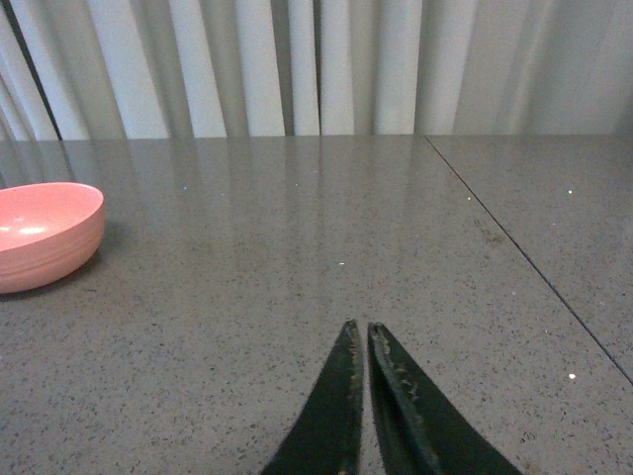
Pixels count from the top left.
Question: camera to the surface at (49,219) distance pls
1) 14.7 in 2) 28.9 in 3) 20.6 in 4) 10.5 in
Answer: 1

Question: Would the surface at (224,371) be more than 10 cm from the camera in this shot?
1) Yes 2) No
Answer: 1

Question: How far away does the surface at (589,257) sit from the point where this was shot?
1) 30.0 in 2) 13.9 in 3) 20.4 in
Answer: 2

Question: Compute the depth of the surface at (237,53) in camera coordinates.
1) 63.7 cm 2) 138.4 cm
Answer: 1

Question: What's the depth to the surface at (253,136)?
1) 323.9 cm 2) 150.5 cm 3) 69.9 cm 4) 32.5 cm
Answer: 3

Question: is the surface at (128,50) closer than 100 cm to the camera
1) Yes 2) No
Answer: 1

